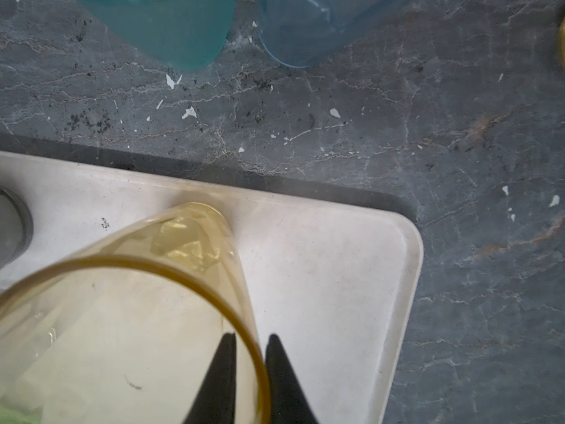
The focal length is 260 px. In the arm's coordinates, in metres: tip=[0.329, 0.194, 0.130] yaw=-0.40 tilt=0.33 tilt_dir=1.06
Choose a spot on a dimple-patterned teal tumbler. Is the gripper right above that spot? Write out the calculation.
Dimple-patterned teal tumbler: pixel (165, 6)
Going straight down, the gripper lands at: (242, 242)
Offset right in the picture: about -0.027 m
Offset up in the picture: about 0.111 m
Picture right, in the arm's axes = (cos(yaw), sin(yaw)) = (cos(-0.40), sin(-0.40)) = (0.921, -0.389)
Picture up, in the arm's axes = (-sin(yaw), cos(yaw)) = (0.389, 0.921)
Move = offset right * picture right + offset up * picture up = -0.027 * (0.921, -0.389) + 0.111 * (0.389, 0.921) = (0.018, 0.113) m
New position = tip + move = (0.329, 0.194) + (0.018, 0.113) = (0.347, 0.307) m
Distance to move = sqrt(0.018^2 + 0.113^2) = 0.114 m
Lined up (within 0.02 m)? 0.114 >= 0.02, so no
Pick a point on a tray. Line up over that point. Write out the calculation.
Tray: pixel (333, 260)
Going straight down, the gripper lands at: (242, 242)
Offset right in the picture: about 0.075 m
Offset up in the picture: about -0.016 m
Picture right, in the arm's axes = (cos(yaw), sin(yaw)) = (cos(-0.40), sin(-0.40)) = (0.921, -0.389)
Picture up, in the arm's axes = (-sin(yaw), cos(yaw)) = (0.389, 0.921)
Move = offset right * picture right + offset up * picture up = 0.075 * (0.921, -0.389) + (-0.016) * (0.389, 0.921) = (0.063, -0.044) m
New position = tip + move = (0.329, 0.194) + (0.063, -0.044) = (0.392, 0.150) m
Distance to move = sqrt(0.063^2 + (-0.044)^2) = 0.077 m
Lined up to begin with (within 0.02 m)? 0.077 >= 0.02, so no
